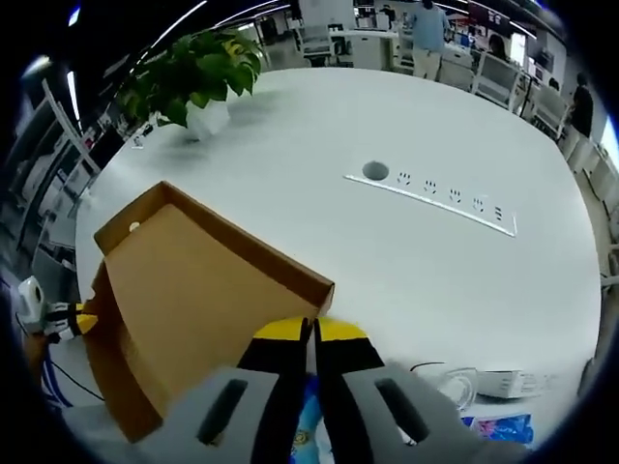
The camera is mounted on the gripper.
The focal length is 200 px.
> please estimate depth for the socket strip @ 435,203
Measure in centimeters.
24.3 cm
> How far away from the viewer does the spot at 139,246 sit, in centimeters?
20.8 cm
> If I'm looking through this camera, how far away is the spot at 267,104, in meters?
0.500 m
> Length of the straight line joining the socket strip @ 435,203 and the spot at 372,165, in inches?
4.4 in
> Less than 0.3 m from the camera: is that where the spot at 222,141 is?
no
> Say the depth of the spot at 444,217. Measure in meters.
0.230 m
